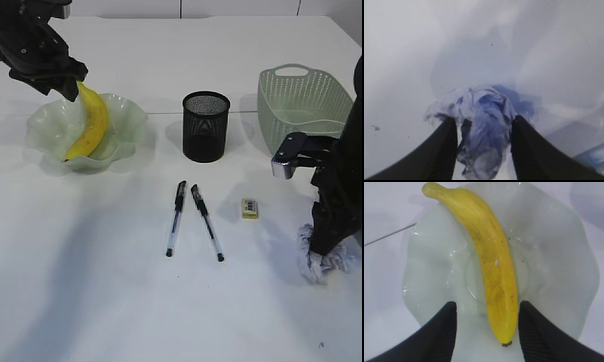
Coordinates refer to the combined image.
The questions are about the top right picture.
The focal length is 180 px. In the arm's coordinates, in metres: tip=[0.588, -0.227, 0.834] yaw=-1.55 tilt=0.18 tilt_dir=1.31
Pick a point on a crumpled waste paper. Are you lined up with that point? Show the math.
Crumpled waste paper: at (488, 108)
Spot straight below the gripper: (483, 121)
Gap right in the image ≈ 0.004 m
Gap up in the image ≈ 0.017 m
Image right, in the arm's axes = (cos(yaw), sin(yaw)) = (cos(-1.55), sin(-1.55)) = (0.021, -1.000)
Image up, in the arm's axes = (-sin(yaw), cos(yaw)) = (1.000, 0.021)
Move = gap right × image right + gap up × image up = 0.004 × (0.021, -1.000) + 0.017 × (1.000, 0.021) = (0.017, -0.004) m
Target = tip + move = (0.588, -0.227) + (0.017, -0.004) = (0.605, -0.231) m
Length of the move = √(0.017² + (-0.004)²) = 0.017 m
Lined up (within 0.02 m)? 0.017 < 0.02, so yes
